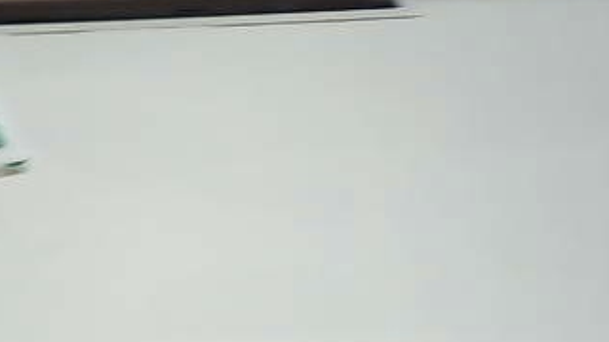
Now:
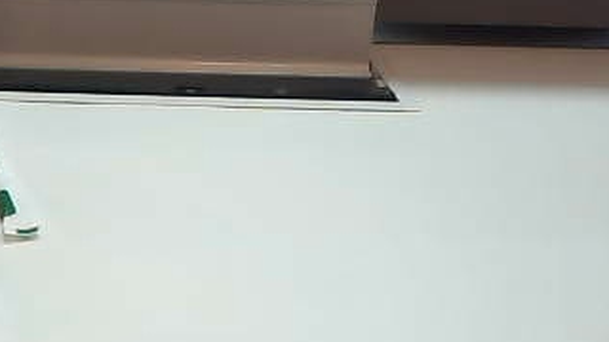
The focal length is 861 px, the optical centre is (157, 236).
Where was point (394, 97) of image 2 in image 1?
[394, 4]
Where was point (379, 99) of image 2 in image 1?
[378, 7]
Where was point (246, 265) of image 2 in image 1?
[241, 182]
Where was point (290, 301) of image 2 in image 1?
[286, 215]
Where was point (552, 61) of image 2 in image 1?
out of view
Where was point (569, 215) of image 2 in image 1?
[578, 109]
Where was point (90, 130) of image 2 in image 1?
[77, 58]
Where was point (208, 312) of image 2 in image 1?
[202, 232]
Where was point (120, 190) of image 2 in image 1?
[110, 117]
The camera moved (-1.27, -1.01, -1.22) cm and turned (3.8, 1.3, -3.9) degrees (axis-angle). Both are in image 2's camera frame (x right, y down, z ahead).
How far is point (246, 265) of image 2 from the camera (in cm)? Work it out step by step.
Same point in image 1: (241, 182)
Lens distortion: small
Corrected for the turn = (241, 182) rotated by (-3.8, -1.3, 3.9) degrees = (223, 244)
Parallax in x = 223 − 246 = -23 px
Pixels from centre = 223 − 157 = 66 px
Depth = (focal length × move right − pixels from centre × move ahead) / parallax = (861 × (-1.27) − 66 × (-1.22)) / (-23) = (-1093.47 − (-80.52)) / (-23) = -1012.95 / (-23) = 44.0 cm
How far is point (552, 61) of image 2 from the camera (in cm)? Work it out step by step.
Same point in image 1: out of view, so can't triangulate
Depth by eye ≈ 72.7 cm
